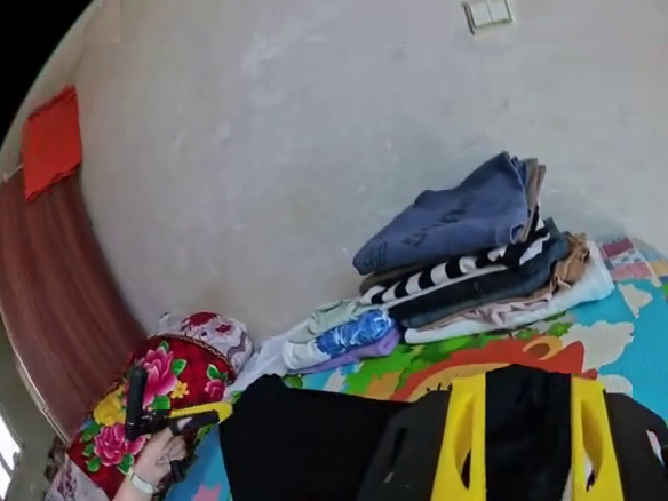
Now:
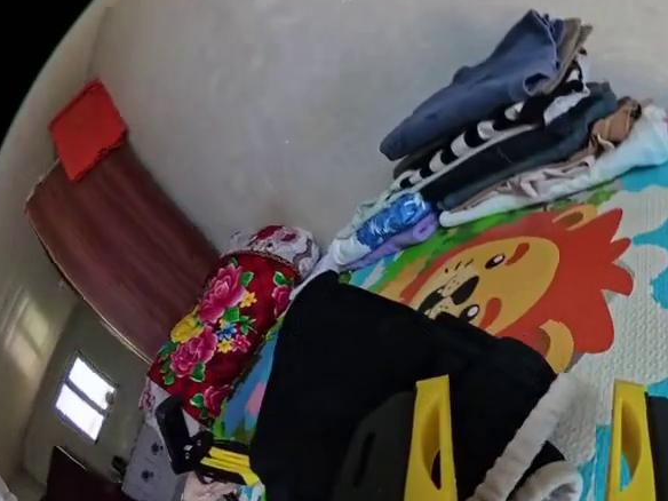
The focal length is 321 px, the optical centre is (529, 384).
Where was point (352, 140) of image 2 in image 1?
[306, 238]
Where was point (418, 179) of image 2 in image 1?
[391, 297]
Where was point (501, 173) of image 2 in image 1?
[471, 301]
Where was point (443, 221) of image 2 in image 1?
[408, 338]
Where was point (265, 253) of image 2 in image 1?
[200, 342]
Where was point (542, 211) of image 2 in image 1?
[508, 337]
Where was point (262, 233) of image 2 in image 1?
[195, 319]
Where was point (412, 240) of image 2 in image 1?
[375, 353]
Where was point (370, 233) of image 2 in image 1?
[333, 343]
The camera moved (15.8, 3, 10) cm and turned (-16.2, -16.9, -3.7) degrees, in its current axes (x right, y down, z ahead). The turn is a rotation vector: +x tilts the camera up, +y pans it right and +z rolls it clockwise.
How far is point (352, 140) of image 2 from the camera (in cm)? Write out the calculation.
Match in image 1: (306, 238)
Lens distortion: too large to triangulate
Estimated depth ≈ 96.3 cm
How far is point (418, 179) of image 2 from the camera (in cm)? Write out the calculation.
Match in image 1: (391, 297)
Lens distortion: too large to triangulate
Estimated depth ≈ 67.6 cm
